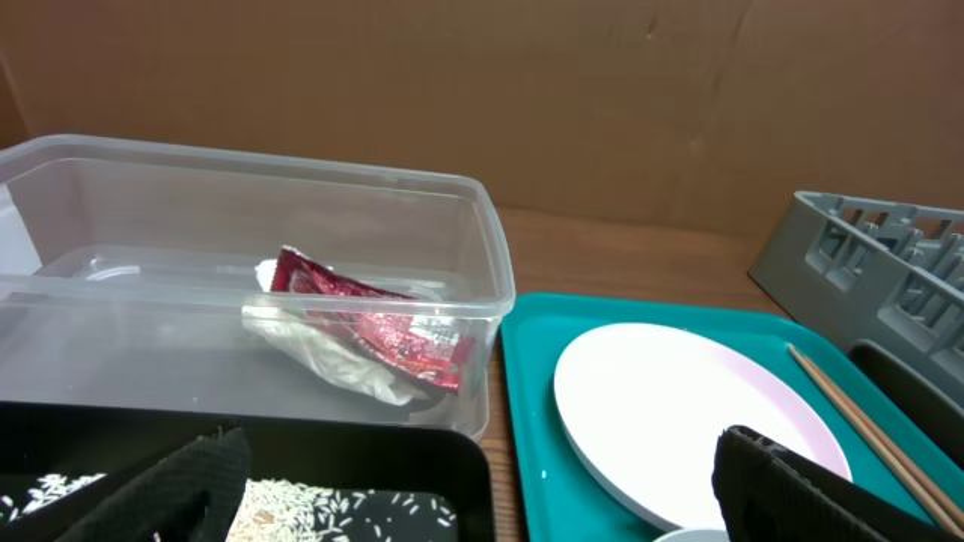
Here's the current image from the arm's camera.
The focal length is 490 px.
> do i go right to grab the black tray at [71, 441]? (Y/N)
N
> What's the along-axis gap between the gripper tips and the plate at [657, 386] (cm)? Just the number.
21.7
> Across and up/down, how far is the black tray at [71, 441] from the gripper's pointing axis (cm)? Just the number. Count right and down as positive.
-19.9, 10.5
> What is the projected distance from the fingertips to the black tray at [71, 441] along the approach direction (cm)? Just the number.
10.3
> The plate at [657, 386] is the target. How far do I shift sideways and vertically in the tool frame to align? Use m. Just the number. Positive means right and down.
0.129, 0.162
